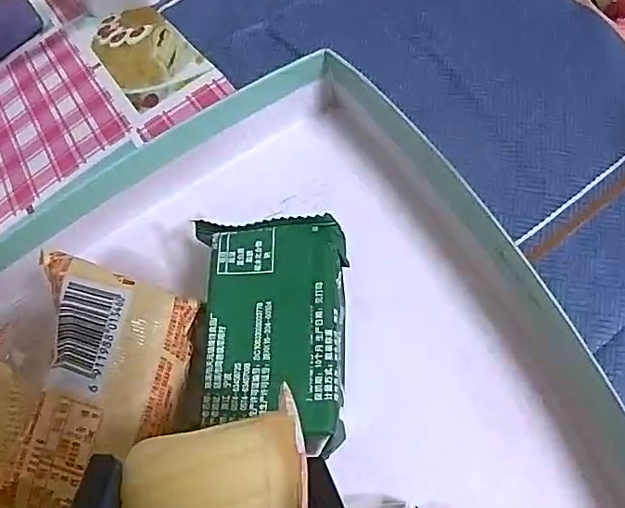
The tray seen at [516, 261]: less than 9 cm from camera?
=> no
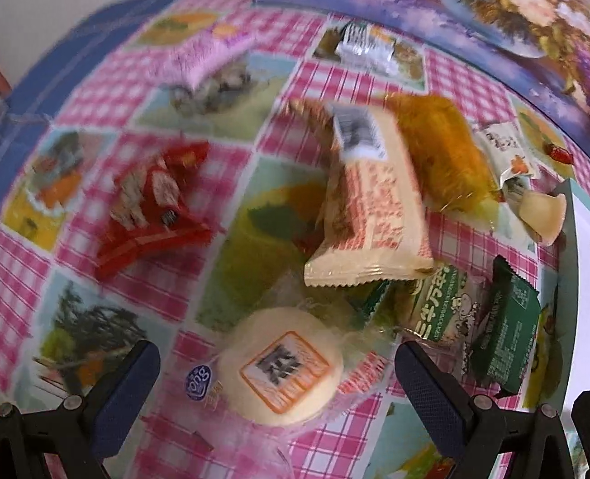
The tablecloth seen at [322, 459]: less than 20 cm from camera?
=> yes
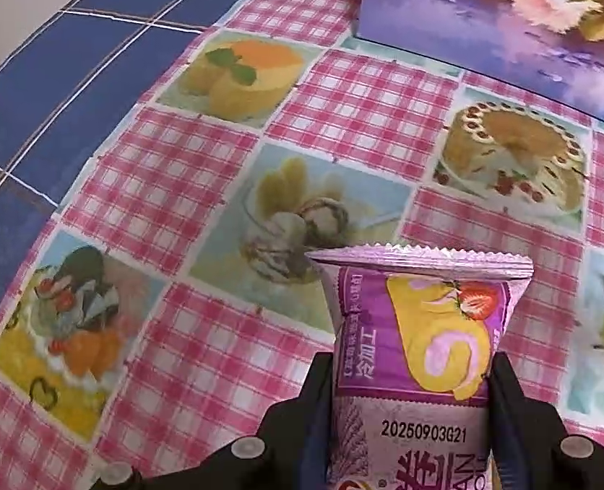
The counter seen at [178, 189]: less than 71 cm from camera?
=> yes
